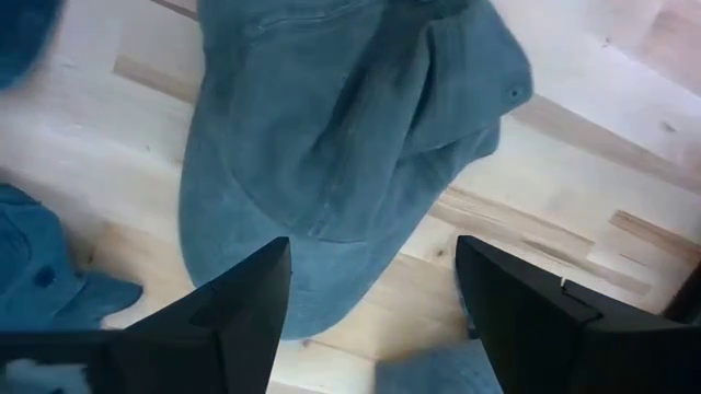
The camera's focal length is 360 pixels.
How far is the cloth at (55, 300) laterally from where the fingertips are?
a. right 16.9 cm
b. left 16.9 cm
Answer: b.
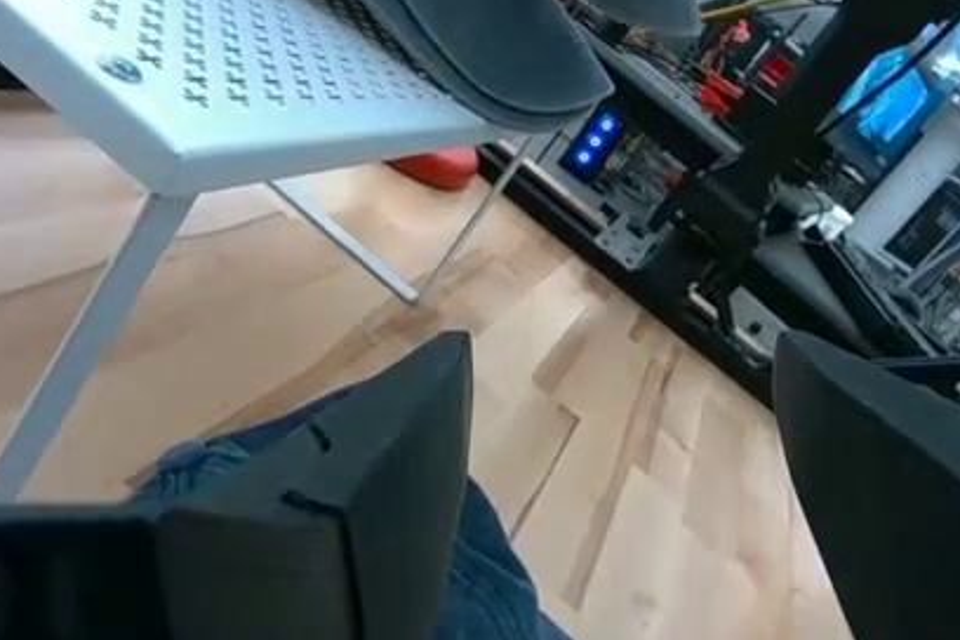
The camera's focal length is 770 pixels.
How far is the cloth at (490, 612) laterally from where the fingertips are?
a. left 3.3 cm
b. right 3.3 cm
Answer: a.
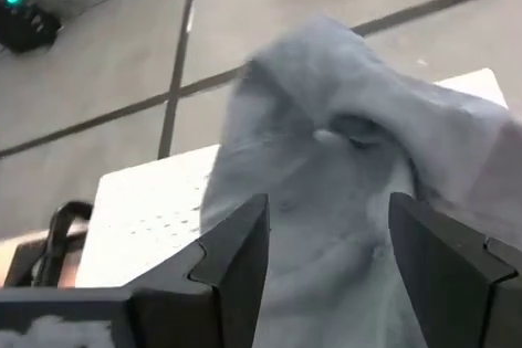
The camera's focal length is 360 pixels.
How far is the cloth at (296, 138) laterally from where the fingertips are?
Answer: Left 1.4 cm
